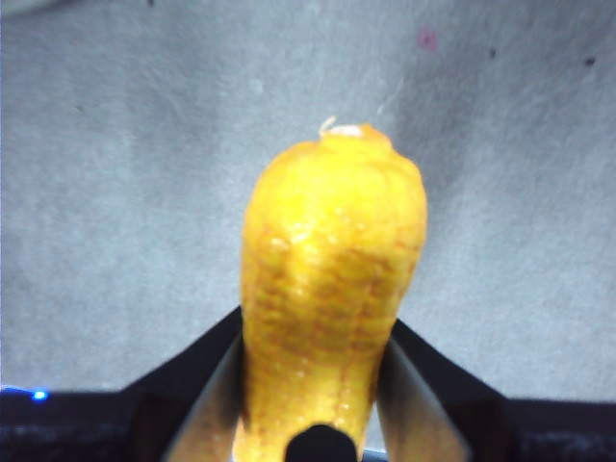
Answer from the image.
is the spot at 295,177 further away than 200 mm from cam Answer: No
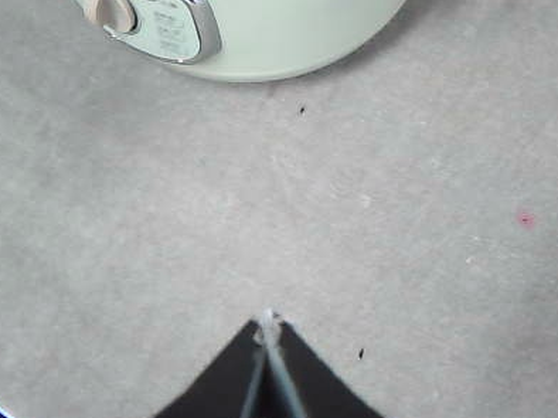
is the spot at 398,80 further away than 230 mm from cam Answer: Yes
